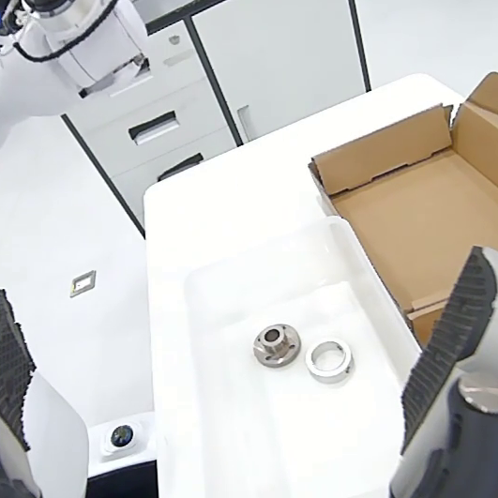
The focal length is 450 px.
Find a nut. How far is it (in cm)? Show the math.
Position in the image: (278, 344)
Edge pixels: (254, 353), (299, 338)
Span in pixels = sqrt((299 - 254)^2 + (353 - 338)^2) = 47 px
Physical span ≈ 5.5 cm
Depth = focal length * physical span / span in pixels = 450 * 5.5 / 47 = 52.7 cm
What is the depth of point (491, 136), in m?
0.574
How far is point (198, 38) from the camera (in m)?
1.016
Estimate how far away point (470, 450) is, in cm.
6.7
